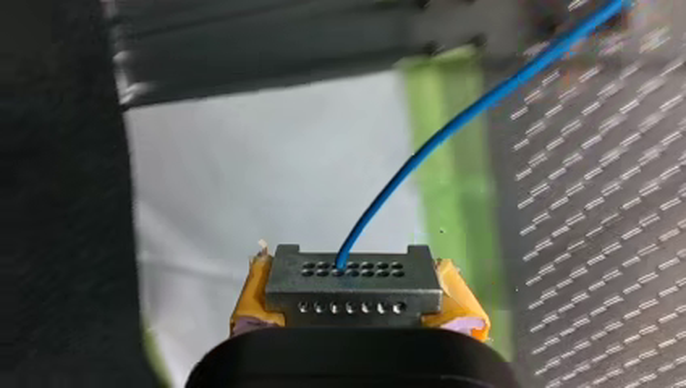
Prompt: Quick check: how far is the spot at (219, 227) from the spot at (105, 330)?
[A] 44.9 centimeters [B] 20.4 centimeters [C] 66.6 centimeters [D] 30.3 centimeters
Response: [B]

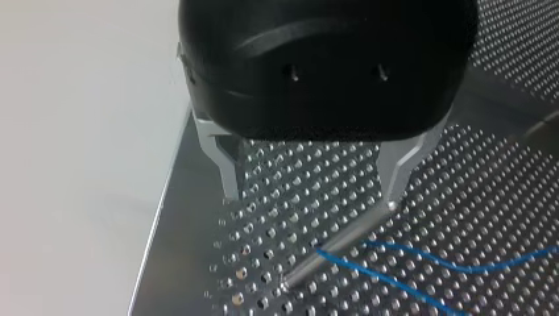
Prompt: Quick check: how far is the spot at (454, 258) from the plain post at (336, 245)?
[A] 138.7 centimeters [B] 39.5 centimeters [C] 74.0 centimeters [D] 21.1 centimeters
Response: [D]

